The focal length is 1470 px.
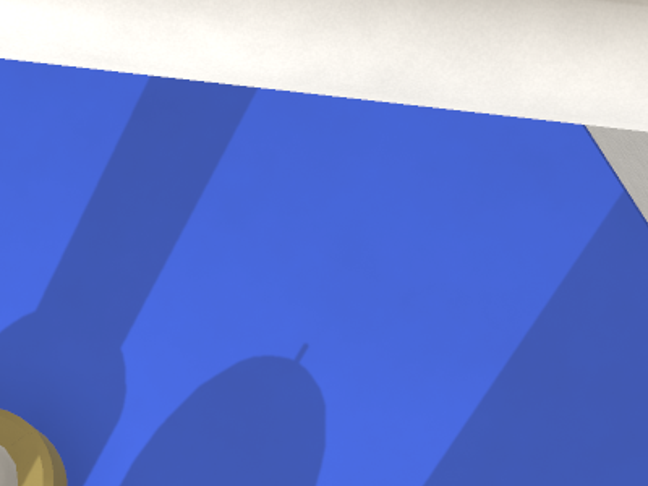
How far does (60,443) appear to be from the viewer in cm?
74.3

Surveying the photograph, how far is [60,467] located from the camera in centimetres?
72.6

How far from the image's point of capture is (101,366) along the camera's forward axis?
755 mm

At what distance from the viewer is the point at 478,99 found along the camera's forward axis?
36.4 cm

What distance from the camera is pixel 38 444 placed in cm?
71.0

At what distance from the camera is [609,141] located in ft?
5.762

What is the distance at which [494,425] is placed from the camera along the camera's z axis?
2.388 feet

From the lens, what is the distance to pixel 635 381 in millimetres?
729
